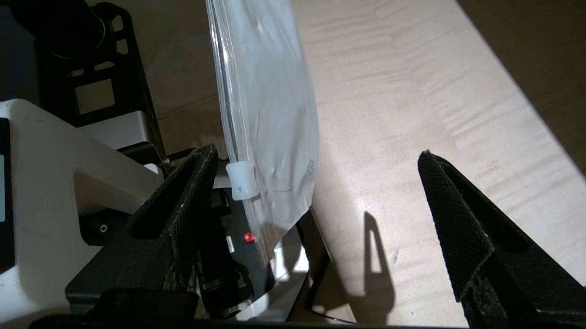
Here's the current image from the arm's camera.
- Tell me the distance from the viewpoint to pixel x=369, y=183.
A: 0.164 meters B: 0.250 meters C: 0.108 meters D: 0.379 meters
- B: 0.250 meters
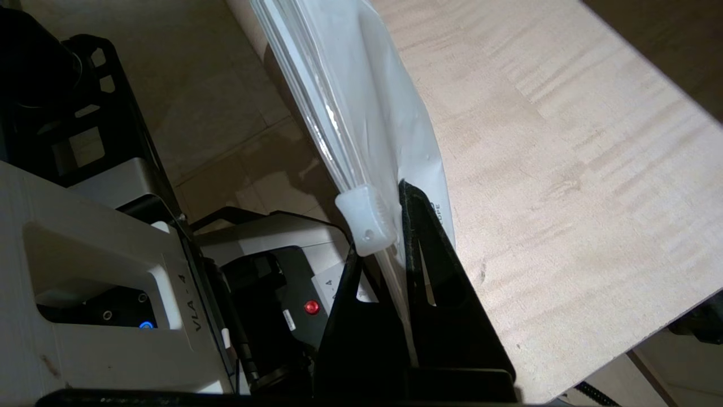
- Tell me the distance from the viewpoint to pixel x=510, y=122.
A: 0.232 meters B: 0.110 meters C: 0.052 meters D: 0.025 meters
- A: 0.232 meters
